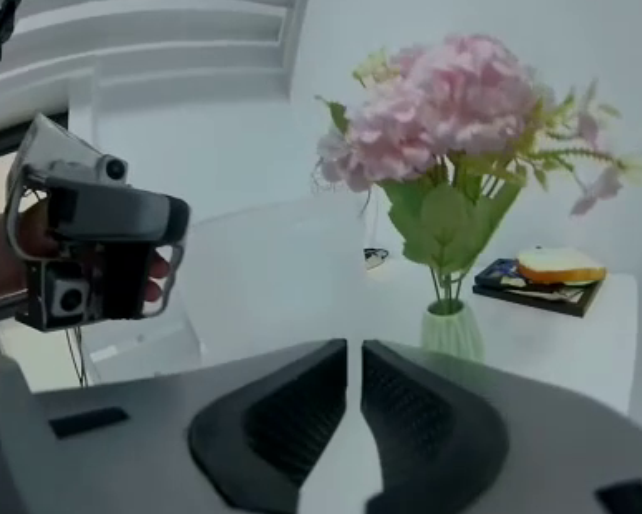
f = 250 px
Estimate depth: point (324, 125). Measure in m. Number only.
0.942
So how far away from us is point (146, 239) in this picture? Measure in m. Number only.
0.120
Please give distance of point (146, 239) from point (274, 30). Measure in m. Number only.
1.536
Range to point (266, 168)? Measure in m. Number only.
1.162
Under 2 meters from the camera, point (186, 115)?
yep
